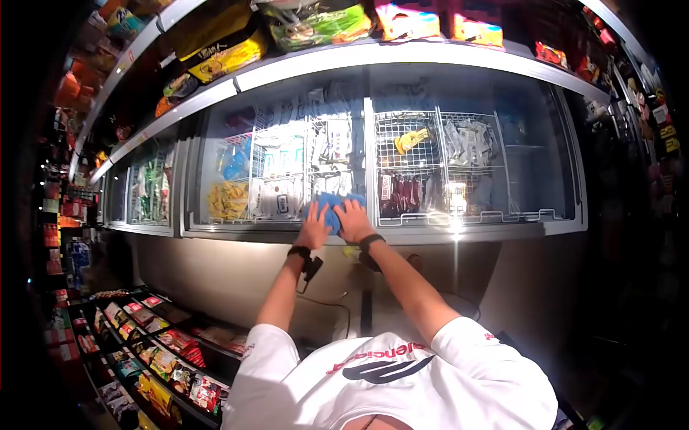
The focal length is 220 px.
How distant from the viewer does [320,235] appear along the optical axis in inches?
24.58

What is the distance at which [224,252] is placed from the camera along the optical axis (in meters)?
1.564

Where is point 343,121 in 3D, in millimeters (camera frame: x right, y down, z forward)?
(-41, -397, 918)

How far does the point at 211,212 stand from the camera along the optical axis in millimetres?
987

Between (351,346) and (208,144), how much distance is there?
45.95 inches

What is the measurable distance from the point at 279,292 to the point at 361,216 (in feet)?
1.018

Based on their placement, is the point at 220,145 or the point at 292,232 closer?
the point at 292,232

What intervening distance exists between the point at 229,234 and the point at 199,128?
603mm

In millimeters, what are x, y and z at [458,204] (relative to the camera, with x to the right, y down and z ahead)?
(508, -34, 981)

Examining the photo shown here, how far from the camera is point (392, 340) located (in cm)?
34.9

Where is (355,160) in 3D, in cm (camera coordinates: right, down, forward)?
(1.0, -21.2, 90.6)

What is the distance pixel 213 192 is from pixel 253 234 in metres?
0.422

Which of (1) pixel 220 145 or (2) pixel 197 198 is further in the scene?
(1) pixel 220 145

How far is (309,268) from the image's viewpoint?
1.844ft

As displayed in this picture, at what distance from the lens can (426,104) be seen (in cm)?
95.5

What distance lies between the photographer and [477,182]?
93.1cm

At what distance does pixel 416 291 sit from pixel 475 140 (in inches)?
31.99

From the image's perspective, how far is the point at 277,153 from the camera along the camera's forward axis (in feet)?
3.391

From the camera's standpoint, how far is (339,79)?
32.89 inches

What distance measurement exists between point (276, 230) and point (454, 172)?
813mm
